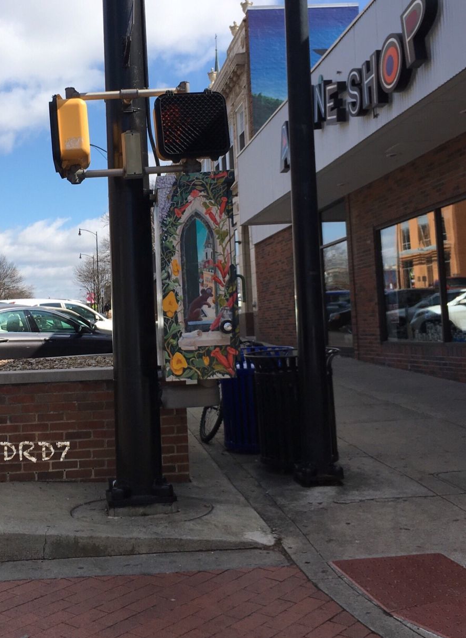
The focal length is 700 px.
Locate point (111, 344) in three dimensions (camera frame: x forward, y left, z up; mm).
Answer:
(12595, 2176, -455)

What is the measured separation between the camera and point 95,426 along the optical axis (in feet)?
20.3

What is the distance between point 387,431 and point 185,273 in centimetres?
383

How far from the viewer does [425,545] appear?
488 centimetres

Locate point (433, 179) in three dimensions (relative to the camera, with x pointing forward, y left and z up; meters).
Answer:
(11.58, -3.29, 2.30)

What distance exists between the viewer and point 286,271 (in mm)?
19702

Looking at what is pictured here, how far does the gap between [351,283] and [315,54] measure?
12.4m

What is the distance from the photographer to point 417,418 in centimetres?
886

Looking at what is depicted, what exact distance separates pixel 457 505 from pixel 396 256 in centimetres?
817

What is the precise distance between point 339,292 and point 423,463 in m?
9.71

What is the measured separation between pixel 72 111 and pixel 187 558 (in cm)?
315

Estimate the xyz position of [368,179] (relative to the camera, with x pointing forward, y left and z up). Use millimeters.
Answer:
(13669, -2627, 2714)

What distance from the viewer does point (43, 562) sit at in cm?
473

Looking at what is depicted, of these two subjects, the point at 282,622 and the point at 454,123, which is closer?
the point at 282,622

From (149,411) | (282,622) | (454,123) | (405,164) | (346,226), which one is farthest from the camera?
(346,226)

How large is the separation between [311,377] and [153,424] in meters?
1.60

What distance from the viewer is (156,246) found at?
5.64 meters

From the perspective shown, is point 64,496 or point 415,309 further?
point 415,309

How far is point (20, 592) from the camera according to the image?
4.21 meters

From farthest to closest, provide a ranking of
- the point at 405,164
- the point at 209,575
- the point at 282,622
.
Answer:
the point at 405,164
the point at 209,575
the point at 282,622

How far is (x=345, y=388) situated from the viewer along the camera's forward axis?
1135cm

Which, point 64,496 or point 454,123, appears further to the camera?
point 454,123

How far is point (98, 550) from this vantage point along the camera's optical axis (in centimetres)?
481
